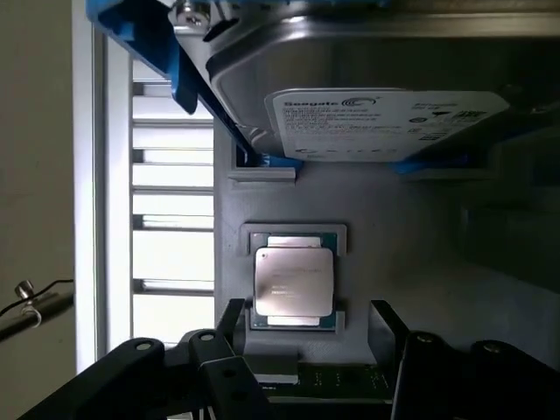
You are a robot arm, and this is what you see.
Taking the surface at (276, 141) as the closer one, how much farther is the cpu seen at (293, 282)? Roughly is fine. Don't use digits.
Five centimetres
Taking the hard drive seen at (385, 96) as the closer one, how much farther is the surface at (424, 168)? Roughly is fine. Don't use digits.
Ten centimetres
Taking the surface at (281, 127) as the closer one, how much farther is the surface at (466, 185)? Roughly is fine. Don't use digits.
Eight centimetres
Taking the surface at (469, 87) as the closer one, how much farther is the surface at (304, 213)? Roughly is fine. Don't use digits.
Twelve centimetres
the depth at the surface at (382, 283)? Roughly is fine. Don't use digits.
Twenty centimetres
